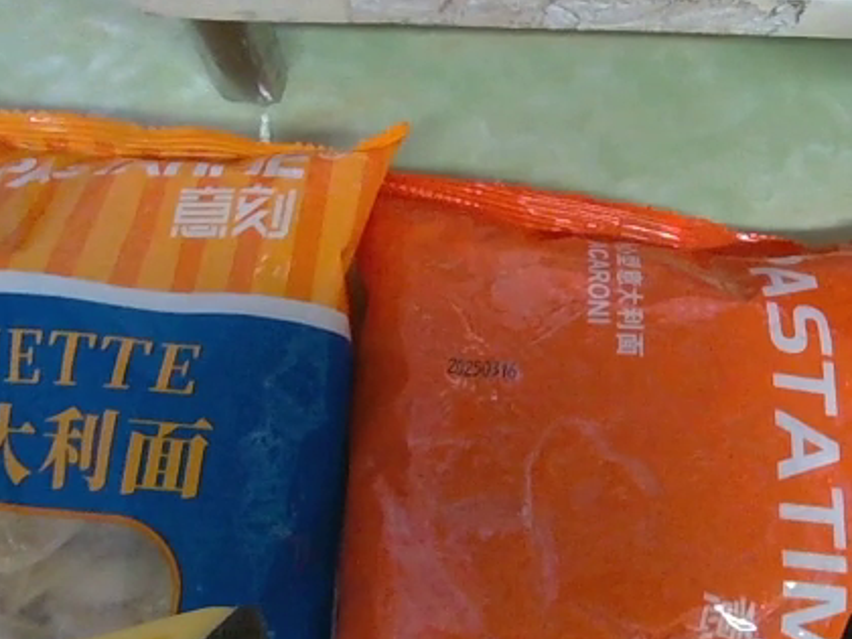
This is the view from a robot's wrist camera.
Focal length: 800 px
### In this photo, with respect to the orange bag located at (670, 475), does the blue-orange bag located at (82, 475) appear left or right? Return JSON.
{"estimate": "left"}

### After the gripper moves 3 cm in its pointing direction, are the fingertips beyond the point level with the blue-orange bag located at (82, 475)? Return JSON.
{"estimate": false}

